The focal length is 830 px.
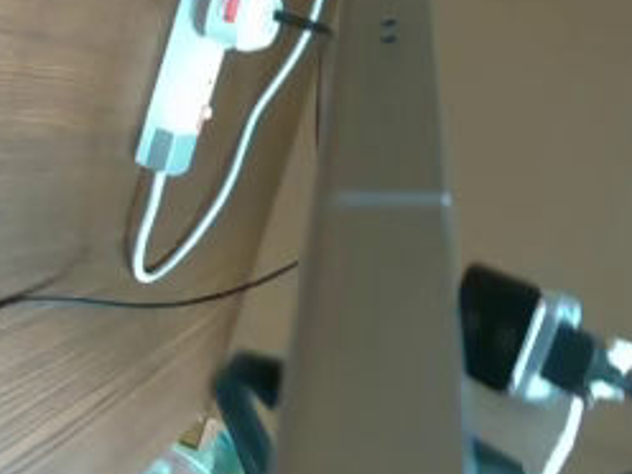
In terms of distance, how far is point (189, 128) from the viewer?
0.601m

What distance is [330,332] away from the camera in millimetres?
78

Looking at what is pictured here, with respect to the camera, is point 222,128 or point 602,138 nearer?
point 222,128

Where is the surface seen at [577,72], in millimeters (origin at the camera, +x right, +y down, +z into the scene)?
(287, -181, 887)

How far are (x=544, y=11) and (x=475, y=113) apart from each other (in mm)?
133

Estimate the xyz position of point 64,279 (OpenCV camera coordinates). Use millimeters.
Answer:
(-162, 27, 551)

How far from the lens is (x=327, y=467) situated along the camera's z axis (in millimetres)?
68

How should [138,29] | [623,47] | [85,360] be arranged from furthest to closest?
[623,47], [85,360], [138,29]

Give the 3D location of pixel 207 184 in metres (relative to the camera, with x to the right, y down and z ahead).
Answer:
(-0.095, -0.047, 0.751)

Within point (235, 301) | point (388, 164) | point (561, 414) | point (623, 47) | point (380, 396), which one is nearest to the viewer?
point (380, 396)

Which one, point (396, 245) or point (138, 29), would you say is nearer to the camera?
point (396, 245)

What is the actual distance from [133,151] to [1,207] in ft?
0.462

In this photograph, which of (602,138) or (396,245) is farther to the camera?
(602,138)

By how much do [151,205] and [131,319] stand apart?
0.405ft

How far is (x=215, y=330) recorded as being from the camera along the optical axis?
95.9 cm

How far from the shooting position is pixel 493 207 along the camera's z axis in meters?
0.927

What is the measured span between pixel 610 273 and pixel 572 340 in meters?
0.669

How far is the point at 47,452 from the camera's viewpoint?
62.9 centimetres

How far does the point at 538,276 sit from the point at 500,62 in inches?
9.61

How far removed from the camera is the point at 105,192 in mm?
562

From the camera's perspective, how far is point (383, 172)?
0.310ft

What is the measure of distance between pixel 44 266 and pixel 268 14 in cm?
21.9

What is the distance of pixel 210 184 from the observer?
2.462ft
